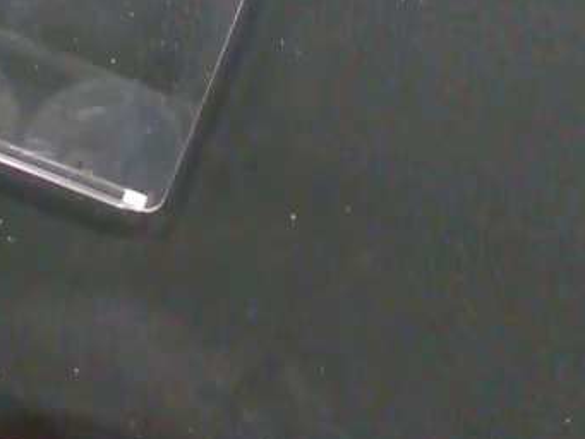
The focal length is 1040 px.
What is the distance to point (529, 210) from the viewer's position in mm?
331

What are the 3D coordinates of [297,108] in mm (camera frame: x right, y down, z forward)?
(2, -35, 326)

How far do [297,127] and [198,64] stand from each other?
0.121 ft

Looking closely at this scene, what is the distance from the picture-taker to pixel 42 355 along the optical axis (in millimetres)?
301

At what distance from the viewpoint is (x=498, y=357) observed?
32.1 centimetres

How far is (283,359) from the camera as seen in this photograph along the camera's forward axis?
1.022 feet

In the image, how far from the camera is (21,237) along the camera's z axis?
0.306 m

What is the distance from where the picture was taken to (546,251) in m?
0.330

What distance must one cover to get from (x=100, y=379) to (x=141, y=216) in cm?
4.9

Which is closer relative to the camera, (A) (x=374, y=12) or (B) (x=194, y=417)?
(B) (x=194, y=417)

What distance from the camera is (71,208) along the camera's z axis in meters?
0.310

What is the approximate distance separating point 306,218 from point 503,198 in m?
0.062

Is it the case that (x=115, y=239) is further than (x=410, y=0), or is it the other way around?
(x=410, y=0)

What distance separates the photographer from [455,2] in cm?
34.1

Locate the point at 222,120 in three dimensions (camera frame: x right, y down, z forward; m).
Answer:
(-0.022, -0.031, 0.322)

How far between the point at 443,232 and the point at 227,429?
8.9 cm

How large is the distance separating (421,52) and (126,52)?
0.094 m

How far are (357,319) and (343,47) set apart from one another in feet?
0.283

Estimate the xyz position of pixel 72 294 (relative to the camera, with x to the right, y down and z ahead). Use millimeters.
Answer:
(-64, 22, 306)

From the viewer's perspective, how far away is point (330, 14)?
33.4cm

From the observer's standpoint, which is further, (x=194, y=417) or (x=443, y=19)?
(x=443, y=19)
